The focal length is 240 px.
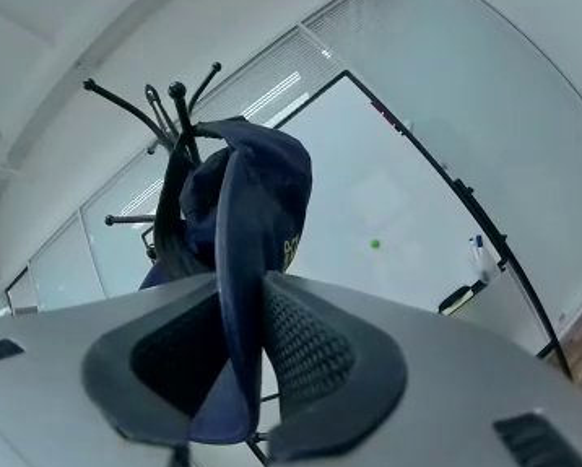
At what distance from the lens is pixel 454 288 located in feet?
2.509

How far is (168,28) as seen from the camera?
134.3cm

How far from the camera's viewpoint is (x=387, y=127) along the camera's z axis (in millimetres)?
780

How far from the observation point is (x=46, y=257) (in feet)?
5.410

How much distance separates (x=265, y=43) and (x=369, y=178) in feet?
3.713

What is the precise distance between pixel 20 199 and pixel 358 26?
357.4 cm

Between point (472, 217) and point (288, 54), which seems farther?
point (288, 54)

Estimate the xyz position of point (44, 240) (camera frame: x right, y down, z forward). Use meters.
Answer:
(-2.187, 0.232, 1.639)

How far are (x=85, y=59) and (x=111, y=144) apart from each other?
1.001m

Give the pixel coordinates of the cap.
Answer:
(247, 217)

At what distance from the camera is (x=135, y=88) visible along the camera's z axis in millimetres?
1434

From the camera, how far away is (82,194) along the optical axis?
1.517 meters

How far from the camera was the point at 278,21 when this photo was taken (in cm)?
118.3

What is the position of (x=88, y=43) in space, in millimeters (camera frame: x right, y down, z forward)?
(-1665, -1467, 1181)

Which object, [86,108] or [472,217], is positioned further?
[86,108]

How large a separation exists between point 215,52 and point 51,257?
2238mm

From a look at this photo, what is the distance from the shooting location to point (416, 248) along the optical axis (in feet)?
2.586

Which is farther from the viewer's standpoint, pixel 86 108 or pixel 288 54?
pixel 86 108
